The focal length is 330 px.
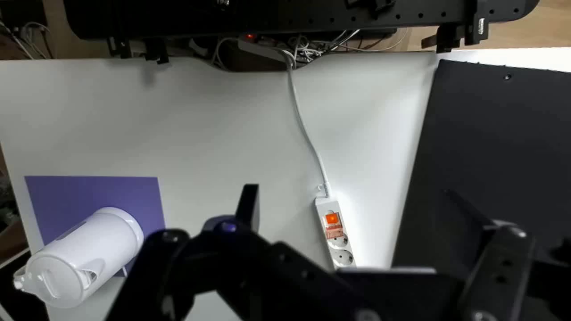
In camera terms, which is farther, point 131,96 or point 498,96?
point 131,96

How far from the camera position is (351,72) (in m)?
0.586

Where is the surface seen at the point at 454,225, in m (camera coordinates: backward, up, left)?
(-0.142, -0.028, -0.073)

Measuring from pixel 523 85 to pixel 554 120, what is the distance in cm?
7.8

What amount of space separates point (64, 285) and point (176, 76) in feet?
1.415

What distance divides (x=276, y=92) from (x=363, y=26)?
20.8 cm

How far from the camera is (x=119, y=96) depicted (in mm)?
660

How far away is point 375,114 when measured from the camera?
0.601 meters

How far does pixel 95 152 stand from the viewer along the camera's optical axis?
70.4cm

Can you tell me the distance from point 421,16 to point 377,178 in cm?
29.5

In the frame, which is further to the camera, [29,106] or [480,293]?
[29,106]

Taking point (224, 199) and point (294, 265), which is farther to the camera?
point (224, 199)

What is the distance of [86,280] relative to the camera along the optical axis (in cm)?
58.4

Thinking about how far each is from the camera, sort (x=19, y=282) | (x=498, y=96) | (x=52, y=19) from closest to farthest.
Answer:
1. (x=498, y=96)
2. (x=19, y=282)
3. (x=52, y=19)

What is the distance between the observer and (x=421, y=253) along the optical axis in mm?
649

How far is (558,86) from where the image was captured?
0.531 m

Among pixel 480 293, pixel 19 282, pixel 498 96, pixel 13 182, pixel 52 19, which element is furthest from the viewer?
pixel 52 19

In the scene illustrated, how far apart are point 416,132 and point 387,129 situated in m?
0.051

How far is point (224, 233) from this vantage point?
4.39 inches

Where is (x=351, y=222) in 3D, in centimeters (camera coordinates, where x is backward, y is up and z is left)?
(-66.6, -12.4, -13.2)

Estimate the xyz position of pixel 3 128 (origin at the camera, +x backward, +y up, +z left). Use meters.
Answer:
(-0.721, 0.073, 0.624)

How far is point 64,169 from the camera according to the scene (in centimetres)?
72.8

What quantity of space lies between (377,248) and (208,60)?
1.644 feet
